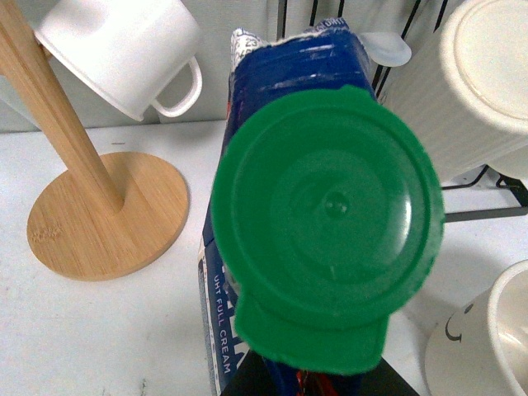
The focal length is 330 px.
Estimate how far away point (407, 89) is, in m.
0.185
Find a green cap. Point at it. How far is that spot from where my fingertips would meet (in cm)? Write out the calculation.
Where the fingertips would meet: pixel (293, 272), depth ~ 10.2 cm
Green cap: pixel (326, 226), depth ~ 5.5 cm
Ahead = object depth - fingertip depth = 5.5 - 10.2 = -4.7 cm
Right of the fingertips ~ 0.1 cm
Down from the fingertips ~ -1.7 cm
Straight-line distance = sqrt(ahead**2 + right**2 + down**2) = sqrt((-4.7)**2 + 0.1**2 + (-1.7)**2) = 5.0 cm
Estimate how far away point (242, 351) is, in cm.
9.5
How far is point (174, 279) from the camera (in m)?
0.250
